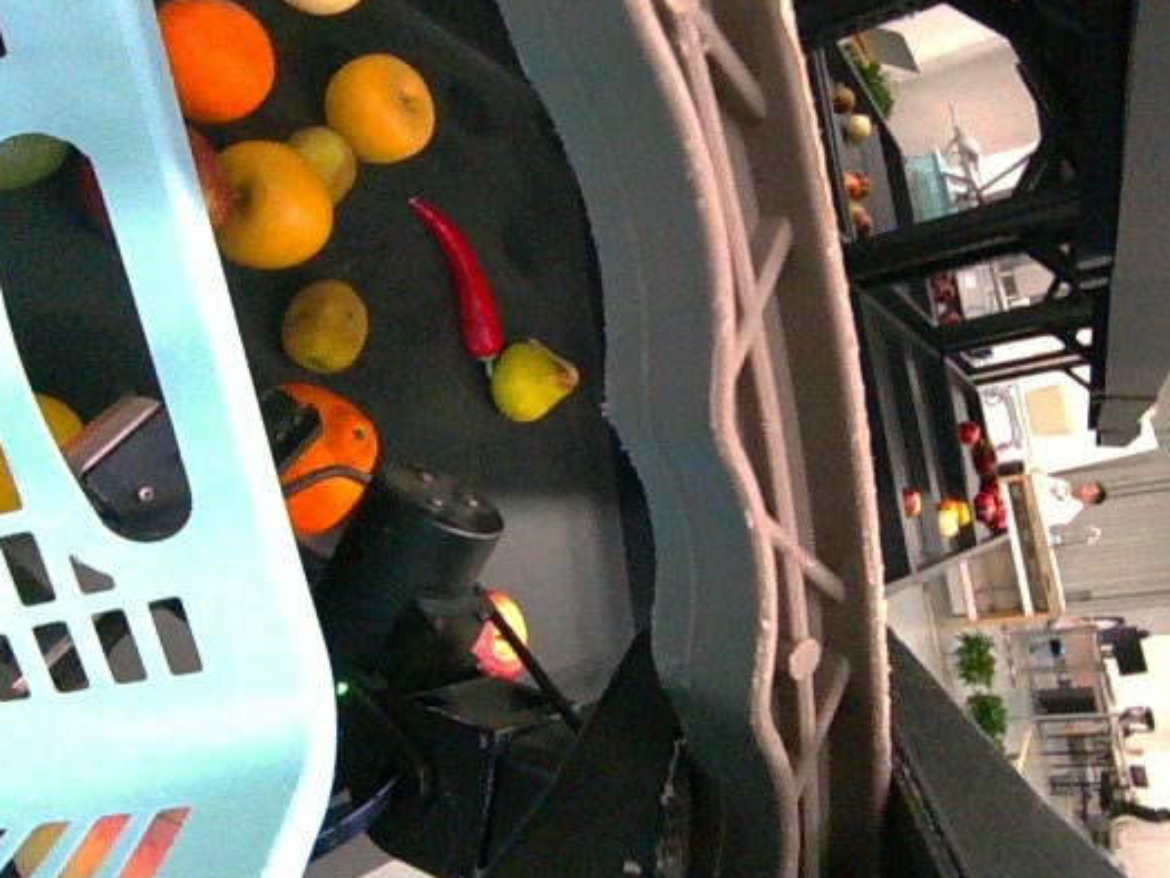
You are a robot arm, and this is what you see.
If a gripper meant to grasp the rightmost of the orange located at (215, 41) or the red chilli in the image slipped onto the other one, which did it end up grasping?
the orange
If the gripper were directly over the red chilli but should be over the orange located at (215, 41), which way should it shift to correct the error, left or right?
left
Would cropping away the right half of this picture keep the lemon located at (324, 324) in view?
yes
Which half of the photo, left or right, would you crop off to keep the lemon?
right
